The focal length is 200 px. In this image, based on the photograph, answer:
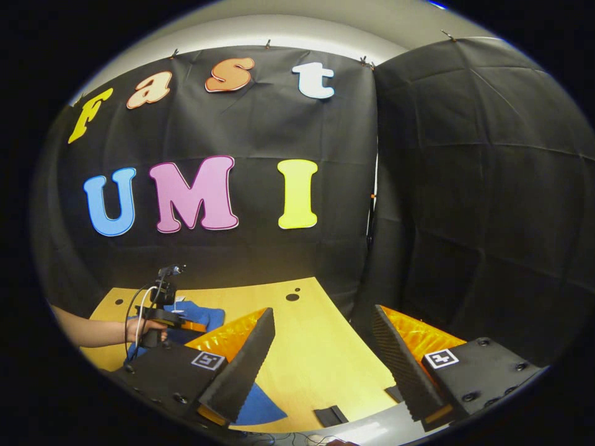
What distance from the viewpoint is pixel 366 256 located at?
3.264 feet

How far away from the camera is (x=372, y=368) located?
1.149 feet

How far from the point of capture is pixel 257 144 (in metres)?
0.726

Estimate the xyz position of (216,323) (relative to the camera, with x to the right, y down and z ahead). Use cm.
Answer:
(-28.3, 37.8, 54.9)

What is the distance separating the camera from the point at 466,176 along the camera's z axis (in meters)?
0.468

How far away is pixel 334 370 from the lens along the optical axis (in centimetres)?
36.7

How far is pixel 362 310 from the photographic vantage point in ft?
3.212

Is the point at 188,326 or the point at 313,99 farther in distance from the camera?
the point at 313,99

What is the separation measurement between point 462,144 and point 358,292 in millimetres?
975

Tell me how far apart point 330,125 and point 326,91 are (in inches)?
8.40

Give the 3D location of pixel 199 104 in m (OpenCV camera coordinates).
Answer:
(-0.427, -0.558, 0.610)

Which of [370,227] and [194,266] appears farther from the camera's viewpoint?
[370,227]

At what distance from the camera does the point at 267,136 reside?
730mm

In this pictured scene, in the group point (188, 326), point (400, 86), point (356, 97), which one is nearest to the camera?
point (188, 326)

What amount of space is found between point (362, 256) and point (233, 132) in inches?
35.84

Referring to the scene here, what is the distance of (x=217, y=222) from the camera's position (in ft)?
2.442

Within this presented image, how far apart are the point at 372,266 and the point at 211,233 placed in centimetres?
78.7
